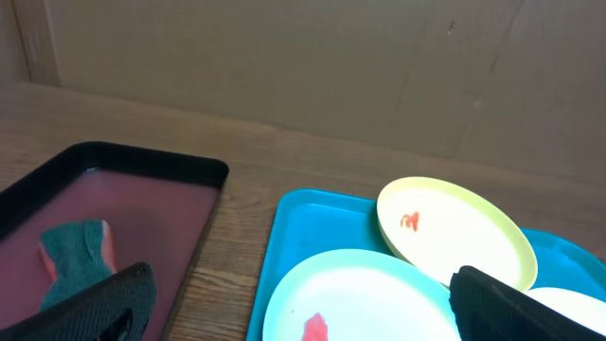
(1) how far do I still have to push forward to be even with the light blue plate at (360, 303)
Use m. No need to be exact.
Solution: 0.13 meters ahead.
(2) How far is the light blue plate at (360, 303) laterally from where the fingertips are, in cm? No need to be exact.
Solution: It's 5 centimeters to the right.
